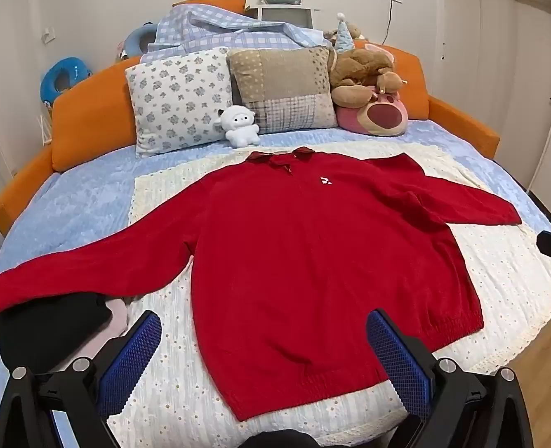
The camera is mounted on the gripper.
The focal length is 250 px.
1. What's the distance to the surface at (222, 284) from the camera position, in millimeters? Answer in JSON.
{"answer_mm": 416}
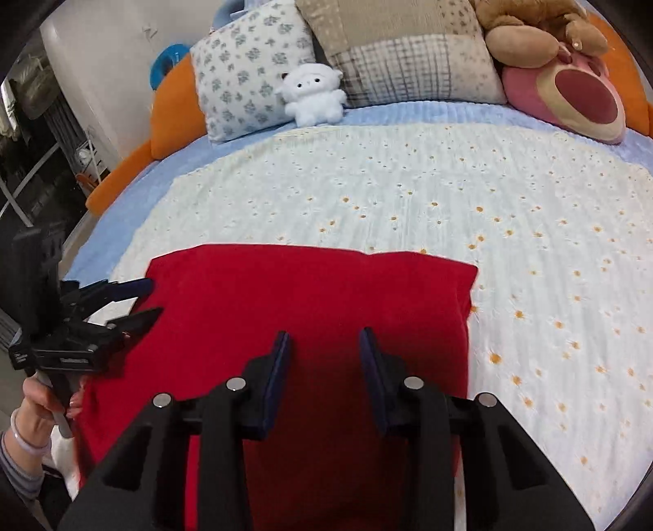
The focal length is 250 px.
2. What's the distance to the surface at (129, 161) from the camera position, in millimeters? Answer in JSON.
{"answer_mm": 814}
